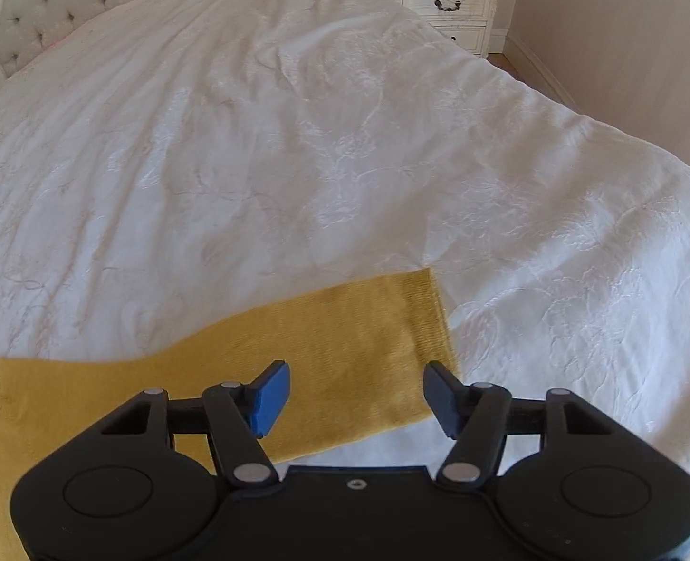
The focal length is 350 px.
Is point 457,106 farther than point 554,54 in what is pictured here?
No

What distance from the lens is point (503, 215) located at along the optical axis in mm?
261

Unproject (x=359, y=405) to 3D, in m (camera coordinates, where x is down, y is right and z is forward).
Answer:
(0.062, 0.007, 0.167)

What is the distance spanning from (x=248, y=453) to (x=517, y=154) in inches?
13.20

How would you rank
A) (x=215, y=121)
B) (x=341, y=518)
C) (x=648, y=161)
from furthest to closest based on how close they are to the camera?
(x=215, y=121)
(x=648, y=161)
(x=341, y=518)

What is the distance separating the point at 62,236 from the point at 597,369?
1.878ft

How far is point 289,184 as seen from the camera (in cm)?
32.3

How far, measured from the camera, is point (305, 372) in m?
0.180

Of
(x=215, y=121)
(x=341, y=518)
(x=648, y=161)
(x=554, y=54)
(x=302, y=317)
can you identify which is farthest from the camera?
(x=554, y=54)

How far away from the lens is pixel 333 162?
0.328 m

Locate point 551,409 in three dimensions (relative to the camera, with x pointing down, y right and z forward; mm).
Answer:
(32, 52, 74)

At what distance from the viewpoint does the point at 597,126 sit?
0.992 ft

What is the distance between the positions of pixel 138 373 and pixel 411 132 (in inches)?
13.21

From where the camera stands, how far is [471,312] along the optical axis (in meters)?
0.214

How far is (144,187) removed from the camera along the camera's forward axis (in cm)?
36.3

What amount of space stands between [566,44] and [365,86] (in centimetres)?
155.6

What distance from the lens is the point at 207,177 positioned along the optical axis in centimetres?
35.1

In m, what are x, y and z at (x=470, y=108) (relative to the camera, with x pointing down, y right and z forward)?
(-0.190, 0.136, 0.338)

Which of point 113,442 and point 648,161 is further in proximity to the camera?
point 648,161

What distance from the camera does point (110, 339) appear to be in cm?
27.8

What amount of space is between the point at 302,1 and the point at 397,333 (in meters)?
0.696

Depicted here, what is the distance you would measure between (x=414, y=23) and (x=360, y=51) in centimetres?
12.7

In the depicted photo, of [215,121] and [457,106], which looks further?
[215,121]
